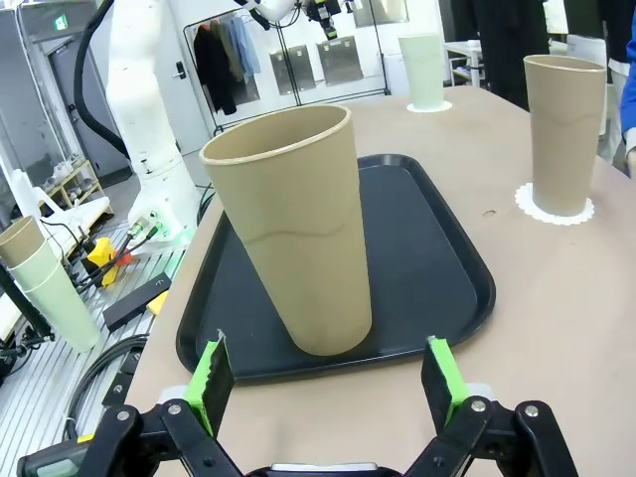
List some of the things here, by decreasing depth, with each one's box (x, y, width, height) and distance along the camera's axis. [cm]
1. black jacket: [194, 26, 43, 89], 339.0 cm
2. blue shirt: [230, 17, 31, 60], 332.2 cm
3. black jacket: [465, 0, 85, 110], 156.5 cm
4. brown paper cup: [0, 216, 45, 52], 40.6 cm
5. white paper coaster: [515, 183, 79, 43], 36.6 cm
6. black serving tray: [176, 154, 320, 227], 29.5 cm
7. brown paper cup: [525, 56, 81, 161], 24.2 cm
8. brown paper cup: [201, 105, 171, 251], 16.7 cm

